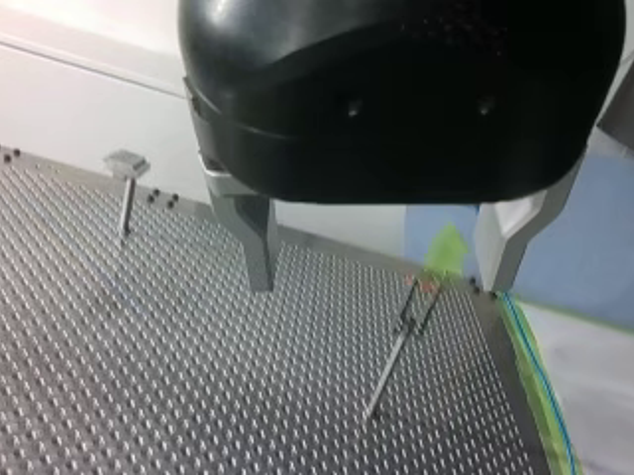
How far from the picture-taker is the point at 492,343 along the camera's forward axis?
824mm

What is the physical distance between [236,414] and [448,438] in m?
0.225

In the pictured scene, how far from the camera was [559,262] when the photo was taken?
1185 millimetres

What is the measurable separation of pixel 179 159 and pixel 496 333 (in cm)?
85.8

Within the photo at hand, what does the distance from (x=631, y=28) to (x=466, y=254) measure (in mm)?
819

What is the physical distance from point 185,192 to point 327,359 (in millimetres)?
854

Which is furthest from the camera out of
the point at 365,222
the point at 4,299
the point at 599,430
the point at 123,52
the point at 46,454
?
the point at 123,52

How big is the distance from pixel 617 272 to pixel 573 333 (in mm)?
312

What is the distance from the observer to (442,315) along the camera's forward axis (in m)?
0.855

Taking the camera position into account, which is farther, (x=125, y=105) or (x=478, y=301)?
(x=125, y=105)

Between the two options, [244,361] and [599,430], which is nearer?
[244,361]

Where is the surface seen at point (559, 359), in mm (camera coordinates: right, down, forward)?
(345, 173, 846)

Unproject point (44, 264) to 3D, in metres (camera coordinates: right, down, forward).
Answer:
(-0.309, 0.031, 0.693)

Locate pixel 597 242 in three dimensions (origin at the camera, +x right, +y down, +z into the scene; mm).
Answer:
(571, 10, 1218)

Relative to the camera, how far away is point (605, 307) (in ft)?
3.668

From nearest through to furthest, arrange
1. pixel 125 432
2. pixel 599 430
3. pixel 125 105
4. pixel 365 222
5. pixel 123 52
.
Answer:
pixel 125 432 < pixel 599 430 < pixel 365 222 < pixel 125 105 < pixel 123 52

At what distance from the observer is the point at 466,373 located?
2.432ft

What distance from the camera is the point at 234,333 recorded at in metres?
0.680

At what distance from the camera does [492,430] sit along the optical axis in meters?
0.653

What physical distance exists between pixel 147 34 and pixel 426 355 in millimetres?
1163

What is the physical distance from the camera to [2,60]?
1320mm

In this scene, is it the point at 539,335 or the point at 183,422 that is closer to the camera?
the point at 183,422

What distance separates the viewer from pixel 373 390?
2.153 feet
